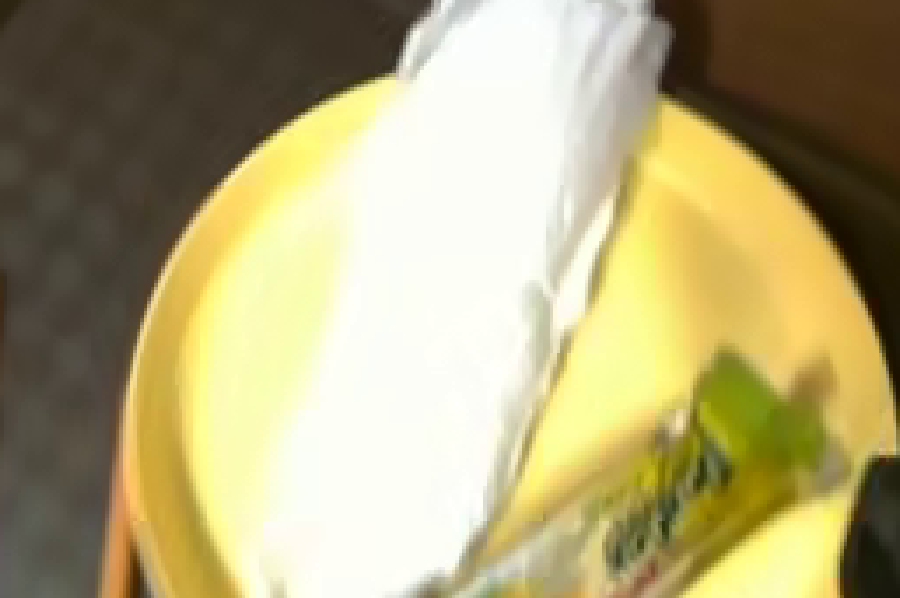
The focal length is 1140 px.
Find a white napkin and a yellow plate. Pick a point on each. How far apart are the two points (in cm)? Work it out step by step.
White napkin: at (495, 148), depth ≈ 28.5 cm
Yellow plate: at (719, 271), depth ≈ 29.4 cm
Difference across the image ≈ 6.8 cm
Depth difference = 29.4 − 28.5 = 0.9 cm
Straight-line distance = √(difference across the image² + depth difference²) = √(6.8² + 0.9²) = 6.9 cm
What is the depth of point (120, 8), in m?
0.35
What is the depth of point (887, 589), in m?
0.09
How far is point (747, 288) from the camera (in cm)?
29.0
